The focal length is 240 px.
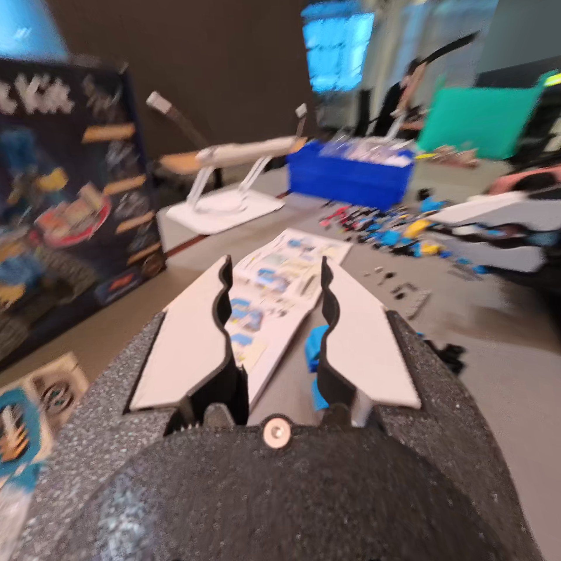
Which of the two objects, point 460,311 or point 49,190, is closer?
point 49,190

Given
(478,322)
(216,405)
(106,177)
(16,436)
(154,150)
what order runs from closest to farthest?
(216,405) → (16,436) → (106,177) → (478,322) → (154,150)

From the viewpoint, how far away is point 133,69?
28.7 centimetres

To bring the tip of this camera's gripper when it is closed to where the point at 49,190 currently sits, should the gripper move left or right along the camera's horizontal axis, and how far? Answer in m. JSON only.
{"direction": "left", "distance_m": 0.194}

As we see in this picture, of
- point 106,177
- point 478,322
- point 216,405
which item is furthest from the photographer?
point 478,322

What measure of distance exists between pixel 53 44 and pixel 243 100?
0.774 feet

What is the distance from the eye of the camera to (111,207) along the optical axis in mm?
247

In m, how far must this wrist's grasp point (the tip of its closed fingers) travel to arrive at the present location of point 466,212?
0.17

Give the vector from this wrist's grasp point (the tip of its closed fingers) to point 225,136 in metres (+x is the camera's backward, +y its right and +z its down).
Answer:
(-0.227, -0.089, -0.217)

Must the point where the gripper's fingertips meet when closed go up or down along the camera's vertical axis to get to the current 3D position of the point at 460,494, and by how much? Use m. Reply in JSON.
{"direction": "down", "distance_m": 0.054}

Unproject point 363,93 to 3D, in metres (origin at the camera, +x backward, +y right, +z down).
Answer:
(-2.902, 1.018, -2.300)

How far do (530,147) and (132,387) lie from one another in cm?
373.0

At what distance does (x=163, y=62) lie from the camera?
12.11 inches

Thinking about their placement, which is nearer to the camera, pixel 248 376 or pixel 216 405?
pixel 216 405

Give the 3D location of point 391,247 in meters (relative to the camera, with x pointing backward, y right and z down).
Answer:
(-0.408, 0.192, -0.057)

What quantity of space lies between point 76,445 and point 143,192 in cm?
28.4

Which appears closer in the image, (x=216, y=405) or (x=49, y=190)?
(x=216, y=405)

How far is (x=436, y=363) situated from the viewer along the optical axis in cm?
7.2

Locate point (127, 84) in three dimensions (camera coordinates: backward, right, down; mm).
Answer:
(-218, -142, -181)

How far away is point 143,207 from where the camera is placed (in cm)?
28.0

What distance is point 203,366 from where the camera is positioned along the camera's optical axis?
70 mm

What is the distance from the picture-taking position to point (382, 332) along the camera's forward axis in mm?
82

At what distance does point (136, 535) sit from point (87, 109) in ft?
0.93

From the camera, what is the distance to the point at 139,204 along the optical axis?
0.27 meters

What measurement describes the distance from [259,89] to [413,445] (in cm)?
52.3

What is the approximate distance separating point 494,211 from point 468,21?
23.919 feet

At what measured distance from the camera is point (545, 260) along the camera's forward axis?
0.20m
